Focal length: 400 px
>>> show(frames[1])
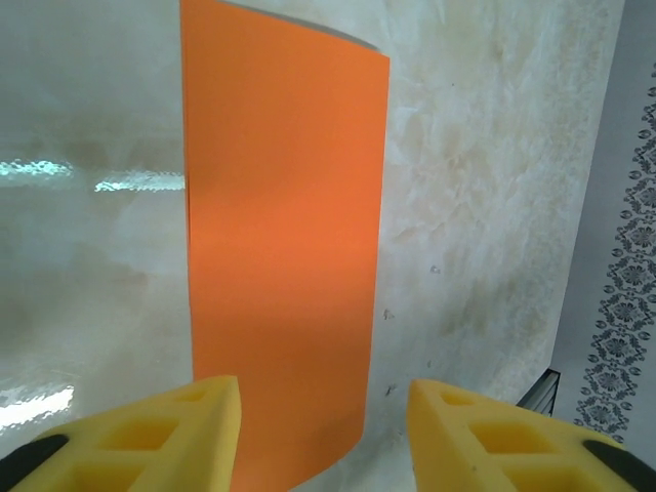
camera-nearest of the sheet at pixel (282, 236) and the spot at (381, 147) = sheet at pixel (282, 236)
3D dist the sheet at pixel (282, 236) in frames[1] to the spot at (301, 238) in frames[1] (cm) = 1.1
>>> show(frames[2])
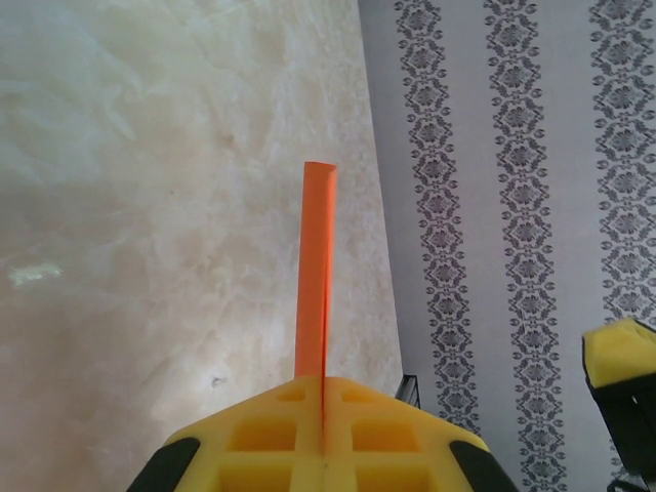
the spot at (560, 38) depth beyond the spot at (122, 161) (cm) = 38.4
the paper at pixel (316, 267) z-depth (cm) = 11.7
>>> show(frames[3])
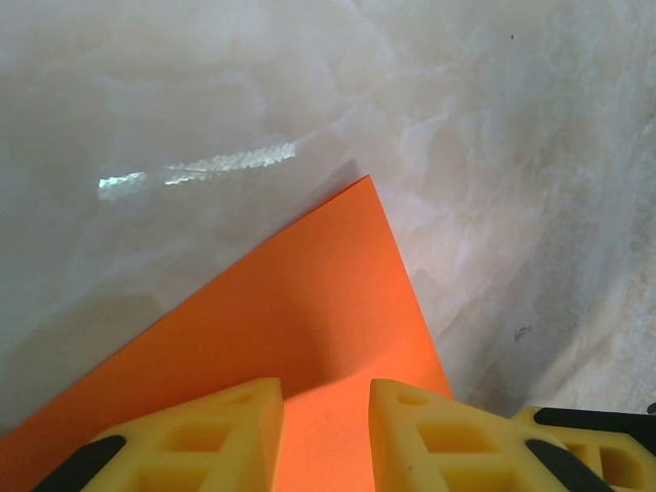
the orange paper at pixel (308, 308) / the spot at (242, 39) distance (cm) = 5.7
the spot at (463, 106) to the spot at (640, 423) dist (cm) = 10.2
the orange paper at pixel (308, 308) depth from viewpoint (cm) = 9.3
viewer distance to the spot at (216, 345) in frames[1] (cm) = 14.4
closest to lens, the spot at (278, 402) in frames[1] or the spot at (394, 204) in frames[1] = spot at (278, 402) in frames[1]
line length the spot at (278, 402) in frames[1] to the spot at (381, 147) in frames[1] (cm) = 12.6
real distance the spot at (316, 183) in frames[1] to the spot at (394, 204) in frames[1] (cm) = 6.1
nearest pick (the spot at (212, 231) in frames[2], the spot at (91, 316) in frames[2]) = spot at (91, 316) in frames[2]
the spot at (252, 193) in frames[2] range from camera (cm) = 28.7
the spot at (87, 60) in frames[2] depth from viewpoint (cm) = 17.3
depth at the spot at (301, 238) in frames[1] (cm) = 16.5
